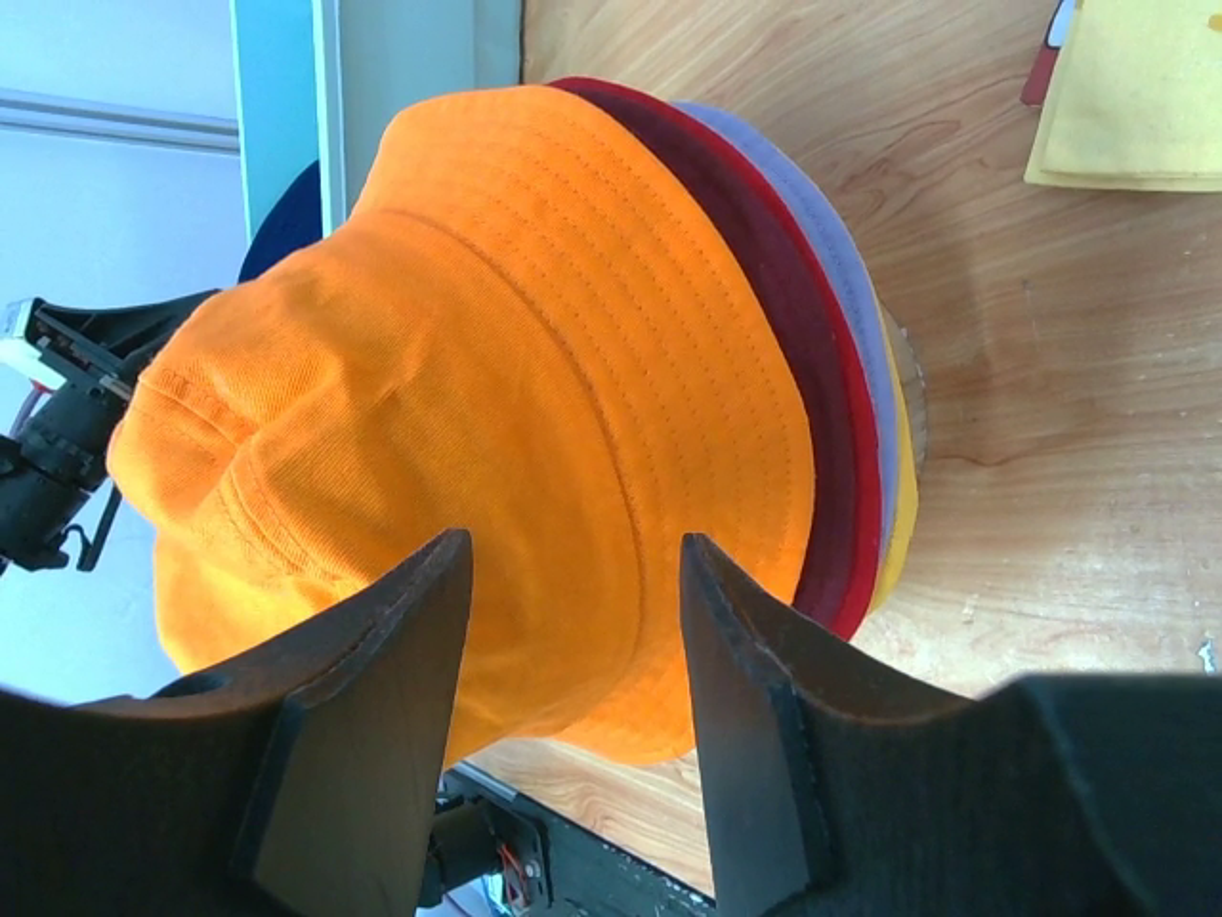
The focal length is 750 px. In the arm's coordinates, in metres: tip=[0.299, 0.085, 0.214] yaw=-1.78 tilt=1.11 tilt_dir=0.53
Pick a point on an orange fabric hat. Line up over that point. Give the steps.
Orange fabric hat: pixel (524, 354)
Going straight down, the gripper lands at: (885, 490)
Offset right in the image ~ -0.042 m
Offset up in the image ~ 0.038 m
Image right, in the arm's axes = (cos(yaw), sin(yaw)) = (cos(-1.78), sin(-1.78)) = (-0.208, -0.978)
Image up, in the arm's axes = (-sin(yaw), cos(yaw)) = (0.978, -0.208)
Move = offset right * image right + offset up * image up = -0.042 * (-0.208, -0.978) + 0.038 * (0.978, -0.208) = (0.046, 0.033) m
New position = tip + move = (0.299, 0.085) + (0.046, 0.033) = (0.345, 0.118) m
Length of the move = sqrt(0.046**2 + 0.033**2) = 0.057 m
Lined up already (within 0.02 m)? 0.057 >= 0.02, so no
